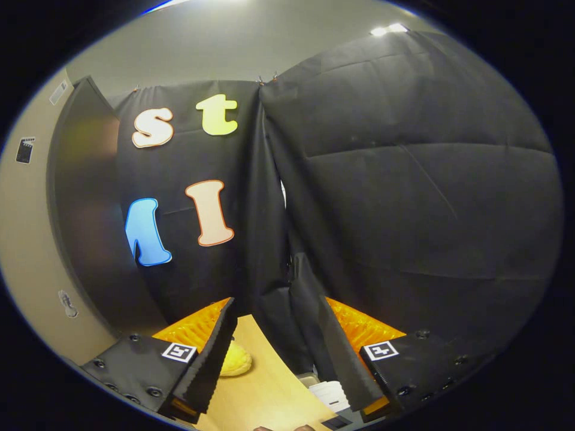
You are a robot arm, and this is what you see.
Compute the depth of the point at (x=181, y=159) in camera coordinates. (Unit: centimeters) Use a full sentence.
The point at (x=181, y=159) appears at a camera distance of 67.7 centimeters.
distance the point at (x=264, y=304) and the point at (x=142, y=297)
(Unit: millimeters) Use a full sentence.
The actual distance between the point at (x=264, y=304) and the point at (x=142, y=297) is close to 612 millimeters.
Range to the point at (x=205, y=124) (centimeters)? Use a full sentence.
The distance between the lens and the point at (x=205, y=124) is 71.9 centimeters.
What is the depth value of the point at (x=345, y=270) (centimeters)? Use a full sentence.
Along the camera's viewing axis, the point at (x=345, y=270) is 64.6 centimeters out.
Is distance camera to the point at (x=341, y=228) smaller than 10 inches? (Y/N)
N
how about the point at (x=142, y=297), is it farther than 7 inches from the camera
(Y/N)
Y
